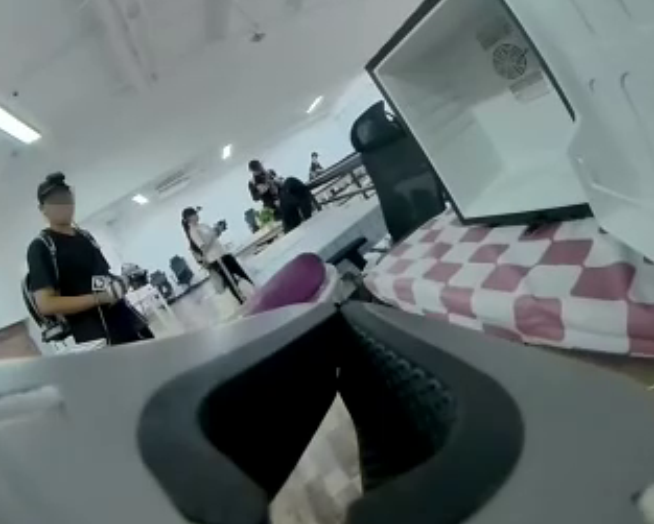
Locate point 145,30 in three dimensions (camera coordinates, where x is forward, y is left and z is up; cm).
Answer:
(279.1, 227.4, 258.2)

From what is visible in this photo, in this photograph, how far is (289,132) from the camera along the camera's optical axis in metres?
4.968

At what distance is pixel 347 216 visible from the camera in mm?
1870

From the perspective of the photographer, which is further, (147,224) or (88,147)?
(147,224)

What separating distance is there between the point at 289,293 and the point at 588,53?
1.338ft

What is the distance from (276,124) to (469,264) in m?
4.899

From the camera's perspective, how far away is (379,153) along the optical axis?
4.550 feet

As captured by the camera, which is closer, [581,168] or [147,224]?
[581,168]

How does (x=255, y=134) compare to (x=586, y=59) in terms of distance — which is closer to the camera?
(x=586, y=59)

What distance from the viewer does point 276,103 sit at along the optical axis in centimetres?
460.1

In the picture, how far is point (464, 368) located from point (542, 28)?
1.271 feet

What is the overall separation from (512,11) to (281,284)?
42.5 centimetres

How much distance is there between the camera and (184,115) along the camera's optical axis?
4.236m

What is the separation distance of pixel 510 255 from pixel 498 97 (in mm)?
395

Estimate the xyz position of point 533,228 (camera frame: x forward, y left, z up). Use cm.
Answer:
(56.4, -41.1, 4.5)

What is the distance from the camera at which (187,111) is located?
4.209 metres

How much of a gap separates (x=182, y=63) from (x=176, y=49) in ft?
0.970

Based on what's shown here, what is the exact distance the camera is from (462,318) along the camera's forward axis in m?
0.606

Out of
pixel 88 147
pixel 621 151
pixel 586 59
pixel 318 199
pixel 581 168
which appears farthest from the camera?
pixel 88 147

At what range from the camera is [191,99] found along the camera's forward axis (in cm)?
410.0

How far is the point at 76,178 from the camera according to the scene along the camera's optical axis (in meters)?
4.257

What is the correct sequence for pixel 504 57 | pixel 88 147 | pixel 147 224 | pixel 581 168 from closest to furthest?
pixel 581 168 → pixel 504 57 → pixel 88 147 → pixel 147 224

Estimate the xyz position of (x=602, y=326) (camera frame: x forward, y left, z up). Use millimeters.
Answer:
(336, -341, -107)
